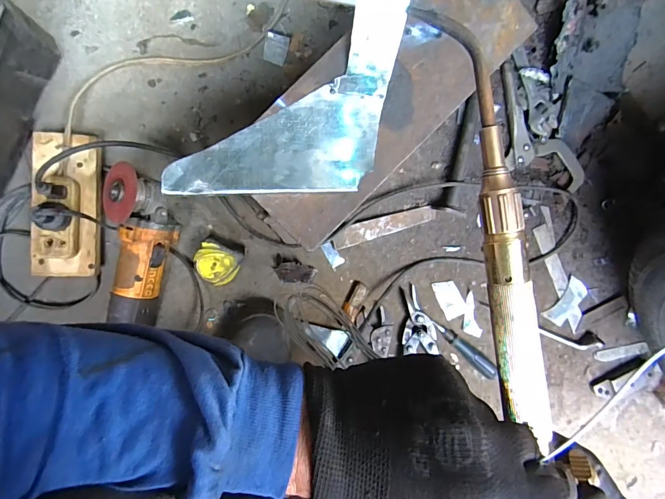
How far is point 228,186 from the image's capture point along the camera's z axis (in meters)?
0.35

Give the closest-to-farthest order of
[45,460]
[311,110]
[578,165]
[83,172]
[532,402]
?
[45,460], [532,402], [311,110], [83,172], [578,165]

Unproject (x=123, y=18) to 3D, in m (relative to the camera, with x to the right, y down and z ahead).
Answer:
(-0.302, -0.336, 0.582)

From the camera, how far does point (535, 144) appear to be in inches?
24.86

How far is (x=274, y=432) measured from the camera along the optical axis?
0.667 ft

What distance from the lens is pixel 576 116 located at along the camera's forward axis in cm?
62.4

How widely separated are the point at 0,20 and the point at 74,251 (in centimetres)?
28.1

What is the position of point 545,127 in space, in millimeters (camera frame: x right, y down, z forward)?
(352, -201, 622)

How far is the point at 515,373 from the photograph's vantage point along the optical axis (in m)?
0.23

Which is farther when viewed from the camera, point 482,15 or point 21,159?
point 21,159

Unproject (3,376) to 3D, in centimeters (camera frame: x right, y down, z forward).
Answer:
(-14.7, 5.7, 18.2)

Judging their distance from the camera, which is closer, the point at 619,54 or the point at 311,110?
the point at 311,110

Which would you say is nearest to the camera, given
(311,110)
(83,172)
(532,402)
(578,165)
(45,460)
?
(45,460)

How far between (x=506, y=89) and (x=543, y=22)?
127mm

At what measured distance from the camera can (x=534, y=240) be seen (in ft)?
2.19

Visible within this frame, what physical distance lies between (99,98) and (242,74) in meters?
0.21

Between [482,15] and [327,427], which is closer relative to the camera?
[327,427]

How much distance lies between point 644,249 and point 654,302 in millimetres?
83

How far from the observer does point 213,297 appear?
62.2 cm

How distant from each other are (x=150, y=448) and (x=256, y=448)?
50 millimetres

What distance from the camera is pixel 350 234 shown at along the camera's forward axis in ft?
2.04

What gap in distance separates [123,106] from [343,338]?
19.15 inches

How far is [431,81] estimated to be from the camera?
0.38m
